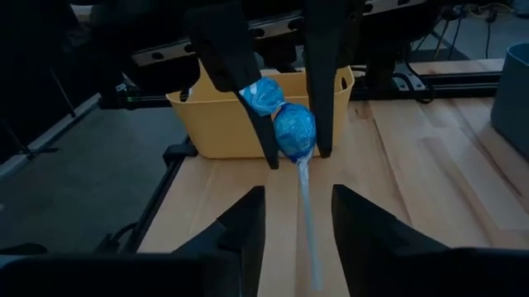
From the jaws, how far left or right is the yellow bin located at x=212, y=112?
Left 8.8 cm.
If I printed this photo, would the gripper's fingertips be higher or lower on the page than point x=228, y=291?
Higher.
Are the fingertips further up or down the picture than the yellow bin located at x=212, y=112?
Down.
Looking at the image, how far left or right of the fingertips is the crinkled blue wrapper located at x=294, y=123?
Right 0.1 cm.
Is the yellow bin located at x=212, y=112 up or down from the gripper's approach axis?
Down.
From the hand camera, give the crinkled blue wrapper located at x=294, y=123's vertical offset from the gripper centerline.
Up 2.6 cm.
